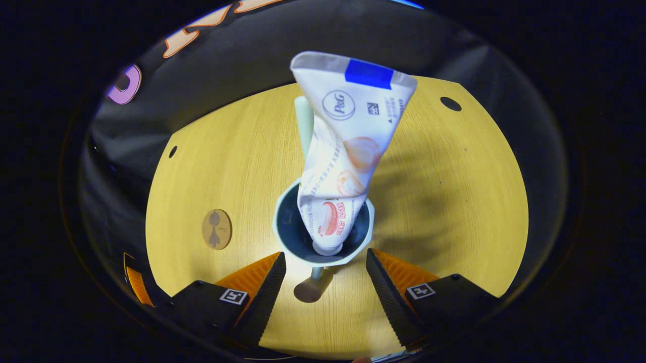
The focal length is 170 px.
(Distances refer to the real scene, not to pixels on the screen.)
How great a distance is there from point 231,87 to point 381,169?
0.471 m

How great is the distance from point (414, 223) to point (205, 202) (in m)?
0.367

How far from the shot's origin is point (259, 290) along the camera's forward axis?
0.073 meters

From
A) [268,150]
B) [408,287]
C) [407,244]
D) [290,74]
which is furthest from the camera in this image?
[290,74]

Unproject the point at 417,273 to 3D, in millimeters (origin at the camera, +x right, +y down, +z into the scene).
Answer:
(67, 70, 85)

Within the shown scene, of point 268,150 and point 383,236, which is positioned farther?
point 268,150

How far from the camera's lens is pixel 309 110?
0.294 ft

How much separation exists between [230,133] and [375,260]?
0.395 meters

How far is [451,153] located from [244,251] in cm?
37.8

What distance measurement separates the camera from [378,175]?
214 millimetres

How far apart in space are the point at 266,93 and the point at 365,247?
0.464 metres

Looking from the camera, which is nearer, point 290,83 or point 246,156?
point 246,156

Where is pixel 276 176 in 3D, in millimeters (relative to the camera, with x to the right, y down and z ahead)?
(-74, -16, 247)

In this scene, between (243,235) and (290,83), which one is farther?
(290,83)

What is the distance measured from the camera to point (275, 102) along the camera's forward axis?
0.327 metres

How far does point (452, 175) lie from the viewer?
18.8cm

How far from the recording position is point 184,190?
0.299 m

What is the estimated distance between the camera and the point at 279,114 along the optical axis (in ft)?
1.001

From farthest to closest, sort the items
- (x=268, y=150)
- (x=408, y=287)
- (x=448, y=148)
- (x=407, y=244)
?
(x=268, y=150) > (x=448, y=148) > (x=407, y=244) > (x=408, y=287)

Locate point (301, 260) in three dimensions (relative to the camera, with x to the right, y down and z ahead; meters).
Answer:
(-0.016, 0.060, 0.103)

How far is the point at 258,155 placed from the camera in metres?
0.273

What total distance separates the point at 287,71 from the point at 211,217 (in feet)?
1.405

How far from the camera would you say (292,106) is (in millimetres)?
306
